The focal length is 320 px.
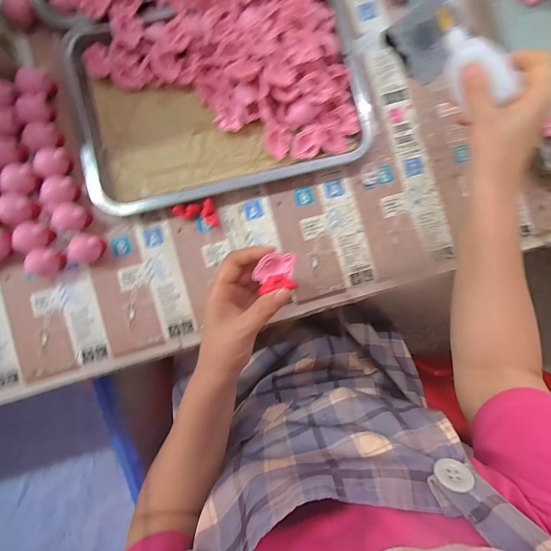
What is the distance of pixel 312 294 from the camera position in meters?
0.370

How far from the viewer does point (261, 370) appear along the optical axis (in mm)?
422

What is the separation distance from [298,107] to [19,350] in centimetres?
40.2

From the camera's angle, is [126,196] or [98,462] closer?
[126,196]

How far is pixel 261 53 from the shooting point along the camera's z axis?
335 mm

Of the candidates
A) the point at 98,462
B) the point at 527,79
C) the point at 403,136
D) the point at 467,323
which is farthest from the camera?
the point at 98,462

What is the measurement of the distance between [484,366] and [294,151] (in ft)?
0.979

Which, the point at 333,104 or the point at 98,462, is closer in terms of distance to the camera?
the point at 333,104

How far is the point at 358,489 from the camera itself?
215 millimetres

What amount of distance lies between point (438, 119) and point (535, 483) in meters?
0.358

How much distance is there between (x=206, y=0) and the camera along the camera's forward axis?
34.0 centimetres

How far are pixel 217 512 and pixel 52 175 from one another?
34.6cm

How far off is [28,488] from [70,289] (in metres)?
0.544

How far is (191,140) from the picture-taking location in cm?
36.5

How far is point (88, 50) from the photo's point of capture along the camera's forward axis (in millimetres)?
349

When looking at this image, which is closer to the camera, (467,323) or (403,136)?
(467,323)

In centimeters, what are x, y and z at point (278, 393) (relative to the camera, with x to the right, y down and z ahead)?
(0.3, 14.5, 40.2)

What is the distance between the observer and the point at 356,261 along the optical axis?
371mm

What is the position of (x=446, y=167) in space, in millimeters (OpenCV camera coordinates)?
(197, -124, 375)

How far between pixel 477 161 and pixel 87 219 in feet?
1.291

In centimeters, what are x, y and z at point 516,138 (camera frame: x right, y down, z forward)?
(20.7, -11.8, 27.9)

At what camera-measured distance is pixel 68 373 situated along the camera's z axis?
14.17 inches

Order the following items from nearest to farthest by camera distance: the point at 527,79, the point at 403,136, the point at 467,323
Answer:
1. the point at 527,79
2. the point at 467,323
3. the point at 403,136
